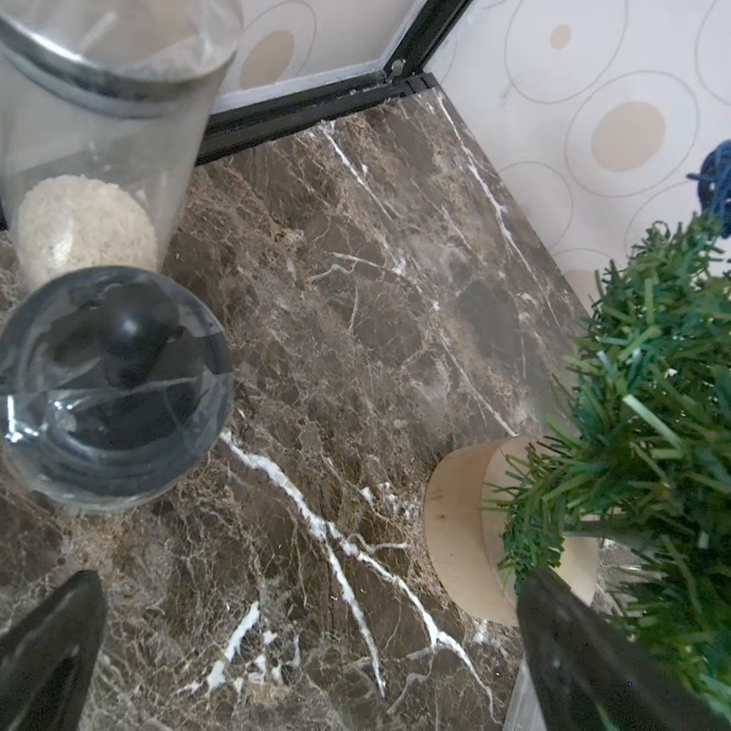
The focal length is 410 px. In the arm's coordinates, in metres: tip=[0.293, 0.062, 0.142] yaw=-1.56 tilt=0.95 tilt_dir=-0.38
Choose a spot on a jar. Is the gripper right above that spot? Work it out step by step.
Jar: pixel (101, 150)
Going straight down, the gripper lands at: (180, 565)
Offset right in the picture: about -0.061 m
Offset up in the picture: about 0.107 m
Picture right, in the arm's axes = (cos(yaw), sin(yaw)) = (cos(-1.56), sin(-1.56)) = (0.011, -1.000)
Picture up, in the arm's axes = (-sin(yaw), cos(yaw)) = (1.000, 0.011)
Move = offset right * picture right + offset up * picture up = -0.061 * (0.011, -1.000) + 0.107 * (1.000, 0.011) = (0.106, 0.062) m
Goal = tip + move = (0.293, 0.062) + (0.106, 0.062) = (0.399, 0.124) m
Length of the move = sqrt(0.106^2 + 0.062^2) = 0.123 m
Lined up (within 0.02 m)? 0.123 >= 0.02, so no
